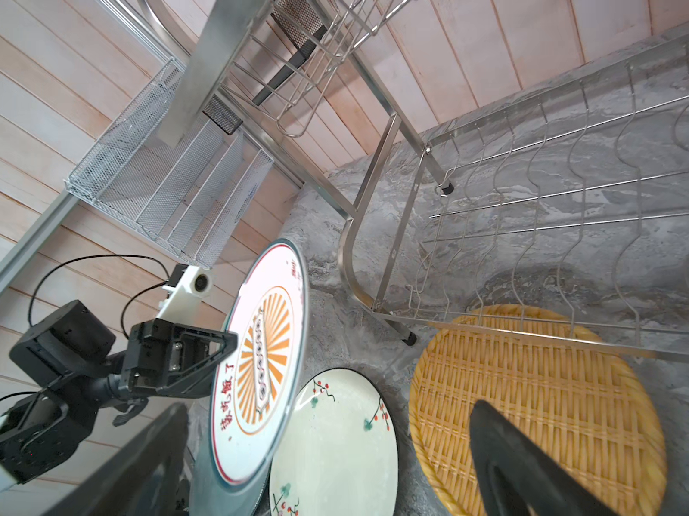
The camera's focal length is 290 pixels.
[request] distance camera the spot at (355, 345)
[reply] Approximately 42.4 centimeters.
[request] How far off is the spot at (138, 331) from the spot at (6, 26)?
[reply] Around 71.6 centimeters.
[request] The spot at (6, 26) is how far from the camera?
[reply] 52.0 centimeters.
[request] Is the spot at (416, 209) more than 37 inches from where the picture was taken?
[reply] No
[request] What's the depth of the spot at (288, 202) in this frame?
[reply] The camera is 91.6 centimeters from the spot at (288, 202).
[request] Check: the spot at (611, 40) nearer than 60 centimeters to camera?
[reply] Yes
